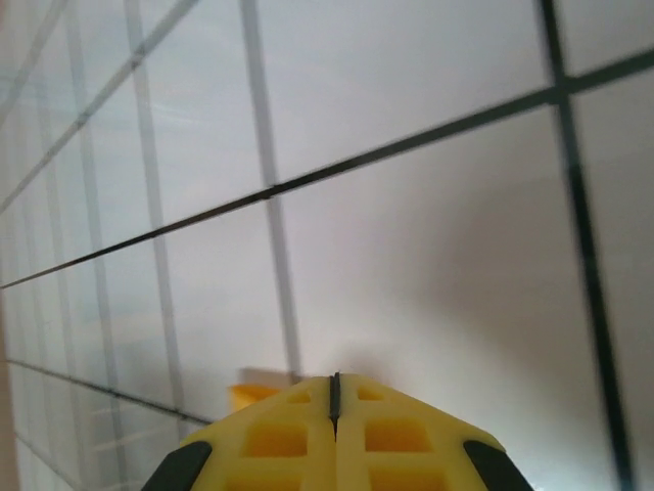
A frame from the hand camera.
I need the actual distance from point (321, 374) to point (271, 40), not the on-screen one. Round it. 12cm
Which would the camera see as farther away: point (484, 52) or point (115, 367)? point (115, 367)
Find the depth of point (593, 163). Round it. 8cm
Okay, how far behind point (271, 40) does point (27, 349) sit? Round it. 32cm
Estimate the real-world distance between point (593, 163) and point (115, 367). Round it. 30cm
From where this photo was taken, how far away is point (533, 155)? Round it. 9cm
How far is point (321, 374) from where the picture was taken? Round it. 14cm
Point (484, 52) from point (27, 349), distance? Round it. 57cm
